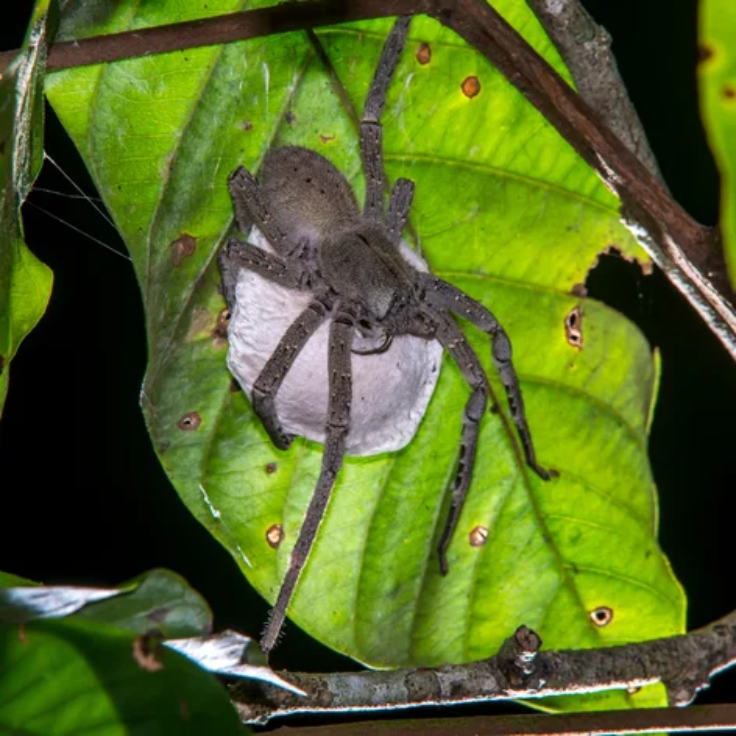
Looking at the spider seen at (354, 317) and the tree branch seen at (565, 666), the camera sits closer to the tree branch.
